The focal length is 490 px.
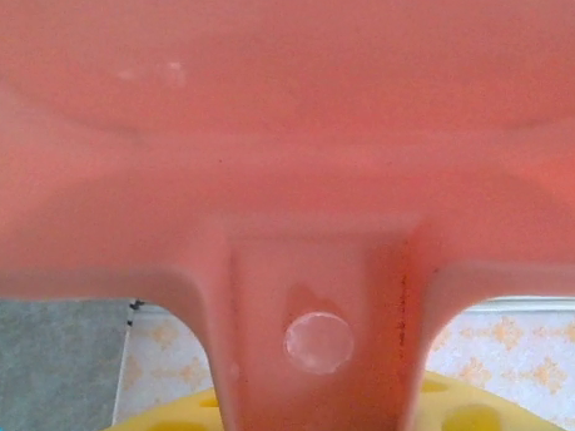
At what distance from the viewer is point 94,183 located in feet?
0.237

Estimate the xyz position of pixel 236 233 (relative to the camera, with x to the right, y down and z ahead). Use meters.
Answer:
(-0.006, 0.002, 0.061)

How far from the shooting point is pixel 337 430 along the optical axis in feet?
0.226

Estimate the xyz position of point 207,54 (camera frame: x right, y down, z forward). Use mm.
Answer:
(-12, -25, 76)

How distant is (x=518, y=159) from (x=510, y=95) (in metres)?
0.010

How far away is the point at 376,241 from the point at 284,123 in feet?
0.091

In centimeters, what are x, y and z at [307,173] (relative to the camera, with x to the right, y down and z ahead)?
(0.3, -0.6, 7.1)

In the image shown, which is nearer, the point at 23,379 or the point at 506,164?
the point at 506,164

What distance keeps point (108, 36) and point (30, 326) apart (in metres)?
0.615

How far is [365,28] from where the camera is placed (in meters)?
0.072

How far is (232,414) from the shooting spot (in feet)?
0.212

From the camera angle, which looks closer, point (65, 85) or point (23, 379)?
point (65, 85)

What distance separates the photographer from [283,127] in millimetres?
78

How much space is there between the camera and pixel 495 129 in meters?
0.074

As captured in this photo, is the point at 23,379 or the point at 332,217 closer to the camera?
the point at 332,217

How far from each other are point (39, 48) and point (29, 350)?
24.18 inches

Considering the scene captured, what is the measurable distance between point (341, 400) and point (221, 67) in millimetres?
52

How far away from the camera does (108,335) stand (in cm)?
78.4

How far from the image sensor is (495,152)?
7.3 cm

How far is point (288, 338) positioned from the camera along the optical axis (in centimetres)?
6.4

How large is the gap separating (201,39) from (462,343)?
0.856 meters
